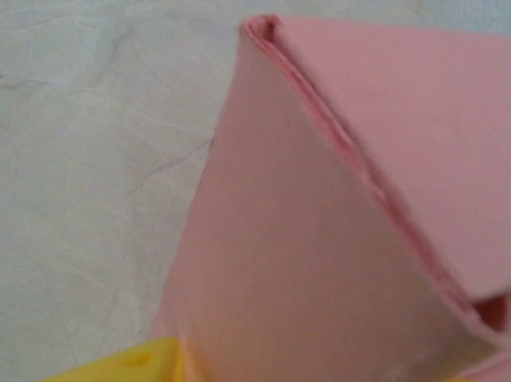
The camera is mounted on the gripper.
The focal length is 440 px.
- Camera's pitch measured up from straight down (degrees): 39
